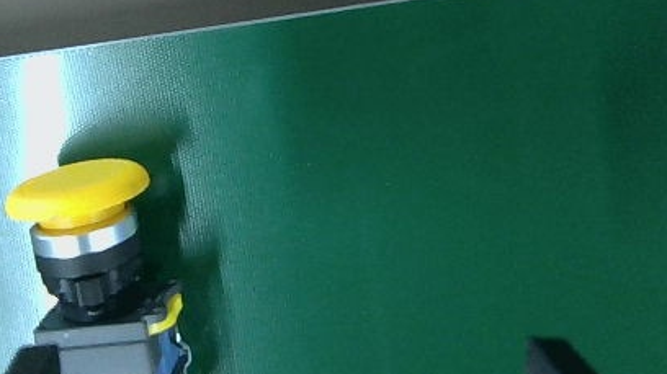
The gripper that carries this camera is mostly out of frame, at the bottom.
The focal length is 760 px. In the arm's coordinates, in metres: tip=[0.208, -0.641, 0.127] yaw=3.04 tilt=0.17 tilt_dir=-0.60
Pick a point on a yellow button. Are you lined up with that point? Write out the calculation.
Yellow button: pixel (82, 198)
Going straight down, the gripper lands at: (305, 274)
Offset right in the picture ≈ -0.058 m
Offset up in the picture ≈ 0.027 m
Picture right, in the arm's axes = (cos(yaw), sin(yaw)) = (cos(3.04), sin(3.04)) = (-0.995, 0.101)
Picture up, in the arm's axes = (-sin(yaw), cos(yaw)) = (-0.101, -0.995)
Move = offset right × picture right + offset up × picture up = -0.058 × (-0.995, 0.101) + 0.027 × (-0.101, -0.995) = (0.055, -0.033) m
New position = tip + move = (0.208, -0.641) + (0.055, -0.033) = (0.263, -0.674) m
Distance to move = √(0.055² + (-0.033)²) = 0.064 m
Lined up (within 0.02 m)? 0.064 ≥ 0.02, so no
